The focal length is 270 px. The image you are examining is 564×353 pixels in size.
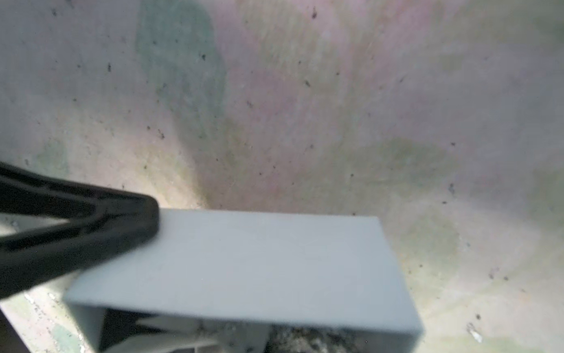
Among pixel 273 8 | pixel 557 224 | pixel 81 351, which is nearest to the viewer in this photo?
pixel 273 8

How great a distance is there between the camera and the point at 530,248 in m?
0.12

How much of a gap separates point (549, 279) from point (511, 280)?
0.042 ft

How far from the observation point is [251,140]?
0.11 metres

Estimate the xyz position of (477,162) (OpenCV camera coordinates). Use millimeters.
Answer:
(67, -4, 108)

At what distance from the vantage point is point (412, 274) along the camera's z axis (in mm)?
124

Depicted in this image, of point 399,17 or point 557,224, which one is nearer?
point 399,17

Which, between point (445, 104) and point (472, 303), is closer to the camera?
point (445, 104)

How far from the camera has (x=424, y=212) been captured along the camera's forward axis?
0.11 metres

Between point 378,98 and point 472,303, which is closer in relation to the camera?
point 378,98

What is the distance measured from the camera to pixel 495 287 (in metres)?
0.12

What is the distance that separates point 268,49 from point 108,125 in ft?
0.23

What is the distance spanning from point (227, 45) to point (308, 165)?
0.164ft

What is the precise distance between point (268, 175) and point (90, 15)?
0.09m

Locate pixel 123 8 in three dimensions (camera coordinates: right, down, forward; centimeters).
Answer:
(-5.6, -5.5, 9.2)

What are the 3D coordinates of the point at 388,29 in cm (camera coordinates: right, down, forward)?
(3.2, -4.3, 9.5)

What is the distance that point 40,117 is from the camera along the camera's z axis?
10.5cm

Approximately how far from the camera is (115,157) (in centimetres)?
11.0

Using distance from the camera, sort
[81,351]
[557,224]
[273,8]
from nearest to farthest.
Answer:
1. [273,8]
2. [557,224]
3. [81,351]

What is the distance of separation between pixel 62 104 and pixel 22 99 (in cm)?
1.8

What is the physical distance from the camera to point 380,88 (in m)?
0.10

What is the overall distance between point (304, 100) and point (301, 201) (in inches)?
1.45

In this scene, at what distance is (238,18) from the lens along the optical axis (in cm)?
9.4
